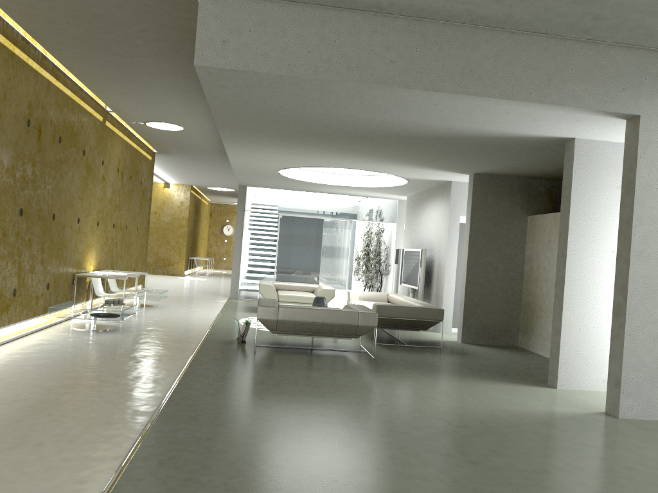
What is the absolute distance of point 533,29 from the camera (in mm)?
4868

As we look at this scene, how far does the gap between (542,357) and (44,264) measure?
6.86m

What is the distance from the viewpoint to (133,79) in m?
7.34

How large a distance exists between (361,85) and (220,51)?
119cm

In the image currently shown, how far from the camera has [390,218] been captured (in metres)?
14.0

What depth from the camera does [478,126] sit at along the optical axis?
19.5 ft

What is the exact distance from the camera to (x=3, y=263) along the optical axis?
237 inches

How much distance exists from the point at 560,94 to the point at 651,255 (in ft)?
5.40

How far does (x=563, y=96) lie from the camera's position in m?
4.98

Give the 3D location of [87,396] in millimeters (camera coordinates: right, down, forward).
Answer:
(-1890, 1172, 4452)

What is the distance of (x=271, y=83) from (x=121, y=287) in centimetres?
718

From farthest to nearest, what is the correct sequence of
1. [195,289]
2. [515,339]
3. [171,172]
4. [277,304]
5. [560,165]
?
[171,172] → [195,289] → [515,339] → [560,165] → [277,304]

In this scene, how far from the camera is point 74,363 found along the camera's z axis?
5534 mm

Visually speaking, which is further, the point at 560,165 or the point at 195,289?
the point at 195,289

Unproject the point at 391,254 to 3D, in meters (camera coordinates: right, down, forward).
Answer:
(1.57, 0.20, 14.30)

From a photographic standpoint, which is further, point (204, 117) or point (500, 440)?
point (204, 117)

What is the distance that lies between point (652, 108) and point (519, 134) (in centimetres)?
136

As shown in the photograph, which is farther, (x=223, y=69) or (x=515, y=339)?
(x=515, y=339)

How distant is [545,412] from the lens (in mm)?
5053

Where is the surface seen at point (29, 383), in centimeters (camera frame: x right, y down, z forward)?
(-246, 113, 470)

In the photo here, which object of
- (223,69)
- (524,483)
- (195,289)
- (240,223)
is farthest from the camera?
(195,289)

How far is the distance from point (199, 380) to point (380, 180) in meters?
7.32

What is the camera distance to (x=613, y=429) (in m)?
4.68
